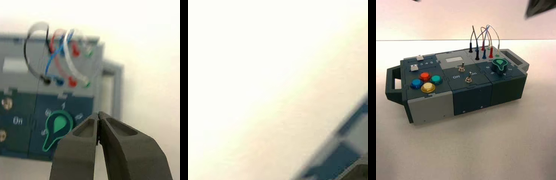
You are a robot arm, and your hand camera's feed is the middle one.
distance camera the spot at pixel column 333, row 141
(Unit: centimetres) Estimated at 31.3 centimetres.
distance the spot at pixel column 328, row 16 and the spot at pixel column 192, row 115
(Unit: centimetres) They're about 21.2 centimetres apart.
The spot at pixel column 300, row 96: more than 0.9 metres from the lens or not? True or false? false
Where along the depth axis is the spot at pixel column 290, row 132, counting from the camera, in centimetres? 39.5 centimetres from the camera.
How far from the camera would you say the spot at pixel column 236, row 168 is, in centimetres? Close to 39.0 centimetres.
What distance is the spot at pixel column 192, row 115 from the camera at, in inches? I'd estimate 16.8 inches.
